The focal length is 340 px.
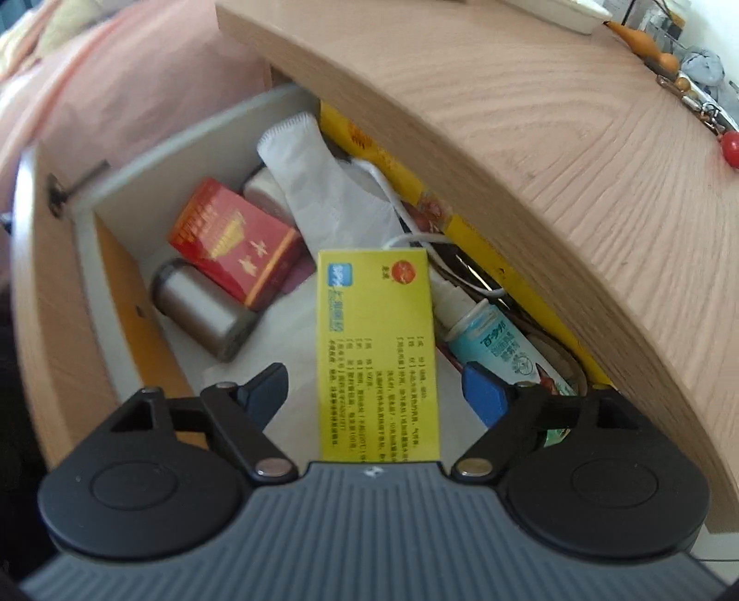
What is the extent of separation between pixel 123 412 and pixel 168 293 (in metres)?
0.137

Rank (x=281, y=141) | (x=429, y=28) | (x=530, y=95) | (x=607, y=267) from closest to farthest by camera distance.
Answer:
(x=607, y=267) < (x=530, y=95) < (x=429, y=28) < (x=281, y=141)

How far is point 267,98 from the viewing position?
209 mm

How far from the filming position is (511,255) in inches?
3.93

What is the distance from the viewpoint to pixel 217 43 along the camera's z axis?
0.238 metres

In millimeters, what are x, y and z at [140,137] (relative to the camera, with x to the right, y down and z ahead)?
(-213, -135, 237)

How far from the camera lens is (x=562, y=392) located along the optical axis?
0.549 ft

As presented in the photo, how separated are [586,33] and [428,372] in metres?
0.294

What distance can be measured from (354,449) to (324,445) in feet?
0.042

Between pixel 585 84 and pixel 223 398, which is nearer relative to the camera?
pixel 223 398

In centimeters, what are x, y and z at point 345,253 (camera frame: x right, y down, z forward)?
(-1.4, -1.5, 15.9)

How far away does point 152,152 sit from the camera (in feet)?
0.585

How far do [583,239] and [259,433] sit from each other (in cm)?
9.5

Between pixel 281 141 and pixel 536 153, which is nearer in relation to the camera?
pixel 536 153

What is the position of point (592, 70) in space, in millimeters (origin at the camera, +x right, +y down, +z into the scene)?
(128, -127, 142)

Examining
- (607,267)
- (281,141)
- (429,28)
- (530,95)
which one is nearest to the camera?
(607,267)

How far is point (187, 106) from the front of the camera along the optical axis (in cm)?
25.6

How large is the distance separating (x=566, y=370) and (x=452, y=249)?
103 millimetres

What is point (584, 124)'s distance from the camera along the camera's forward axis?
0.108 m

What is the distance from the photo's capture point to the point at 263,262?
7.70 inches

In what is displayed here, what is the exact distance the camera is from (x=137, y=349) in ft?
0.448

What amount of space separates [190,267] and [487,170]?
183mm

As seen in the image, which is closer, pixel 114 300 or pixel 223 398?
pixel 223 398
